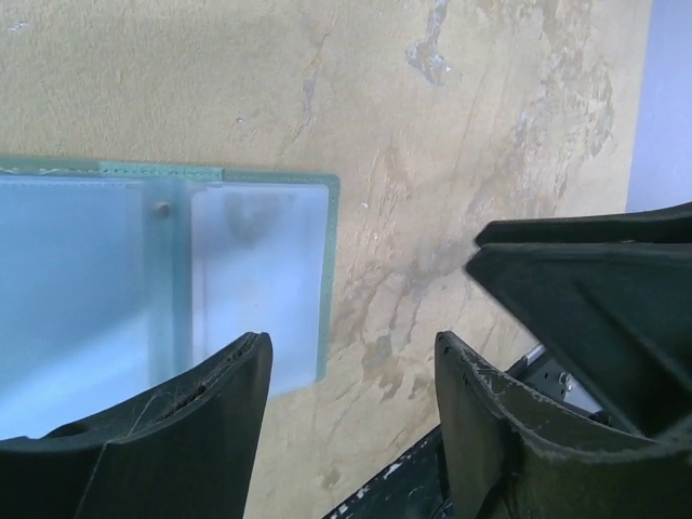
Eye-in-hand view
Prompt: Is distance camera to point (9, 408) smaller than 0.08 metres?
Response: No.

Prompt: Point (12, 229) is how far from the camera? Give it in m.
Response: 0.139

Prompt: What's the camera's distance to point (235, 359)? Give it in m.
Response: 0.115

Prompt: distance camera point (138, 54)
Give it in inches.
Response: 6.2

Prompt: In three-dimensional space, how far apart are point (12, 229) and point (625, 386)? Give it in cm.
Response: 19.3

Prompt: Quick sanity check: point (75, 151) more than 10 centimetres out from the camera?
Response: Yes.

